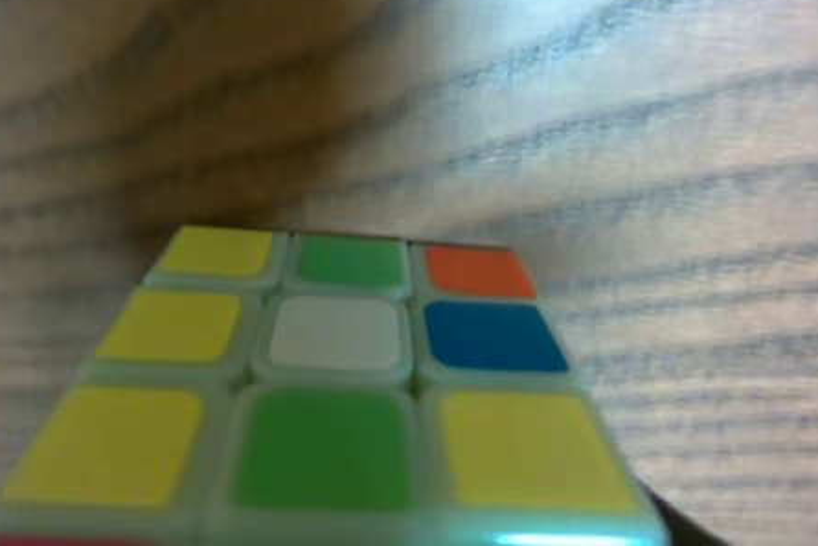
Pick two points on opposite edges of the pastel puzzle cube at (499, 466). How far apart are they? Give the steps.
True span ≈ 2.0 cm
Edge pixels: (429, 466), (624, 466)
Span in the image = 624 - 429 = 195 px
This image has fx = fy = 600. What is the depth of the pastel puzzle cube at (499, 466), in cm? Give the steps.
Depth = focal length * true span / span in the image = 600 * 2.0 / 195 = 6.2 cm
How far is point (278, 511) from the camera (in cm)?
5.6
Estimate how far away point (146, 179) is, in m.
0.096
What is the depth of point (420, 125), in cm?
9.0
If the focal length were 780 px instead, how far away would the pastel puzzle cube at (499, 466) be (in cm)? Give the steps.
Depth = focal length * true span / span in the image = 780 * 2.0 / 195 = 8.0 cm
